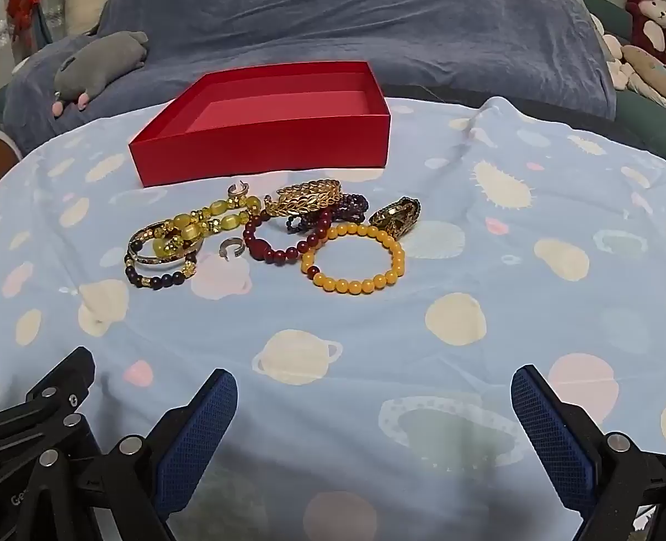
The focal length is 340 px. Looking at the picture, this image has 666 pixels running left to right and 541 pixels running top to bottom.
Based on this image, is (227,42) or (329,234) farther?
(227,42)

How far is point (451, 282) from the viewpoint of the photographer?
19.6cm

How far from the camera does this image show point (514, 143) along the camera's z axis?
13.33 inches

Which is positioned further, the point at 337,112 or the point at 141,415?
the point at 337,112

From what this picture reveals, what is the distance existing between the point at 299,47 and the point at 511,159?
894mm

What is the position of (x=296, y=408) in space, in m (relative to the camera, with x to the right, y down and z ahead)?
(-0.018, 0.063, 0.149)

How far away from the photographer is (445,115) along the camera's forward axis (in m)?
0.389

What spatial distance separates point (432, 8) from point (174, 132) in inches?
45.63

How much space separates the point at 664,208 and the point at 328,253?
399mm

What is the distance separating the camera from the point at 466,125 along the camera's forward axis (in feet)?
1.199

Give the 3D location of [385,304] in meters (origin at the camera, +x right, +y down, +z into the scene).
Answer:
(0.029, 0.019, 0.188)

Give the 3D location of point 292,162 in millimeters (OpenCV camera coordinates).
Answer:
(-37, -93, 288)

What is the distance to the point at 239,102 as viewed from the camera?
0.441 m

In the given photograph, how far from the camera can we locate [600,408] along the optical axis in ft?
0.421

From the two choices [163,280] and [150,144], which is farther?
[150,144]

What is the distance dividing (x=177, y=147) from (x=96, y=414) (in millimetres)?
224

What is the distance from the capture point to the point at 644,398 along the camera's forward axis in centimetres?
12.5

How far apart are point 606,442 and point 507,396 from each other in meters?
0.092

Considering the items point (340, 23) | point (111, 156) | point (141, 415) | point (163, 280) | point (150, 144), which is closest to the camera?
point (141, 415)

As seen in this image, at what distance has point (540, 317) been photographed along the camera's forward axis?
0.570ft

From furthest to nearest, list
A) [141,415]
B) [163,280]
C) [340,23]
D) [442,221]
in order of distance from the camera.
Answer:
[340,23]
[442,221]
[163,280]
[141,415]

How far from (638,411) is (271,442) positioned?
0.197m

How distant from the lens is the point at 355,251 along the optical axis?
22.0cm
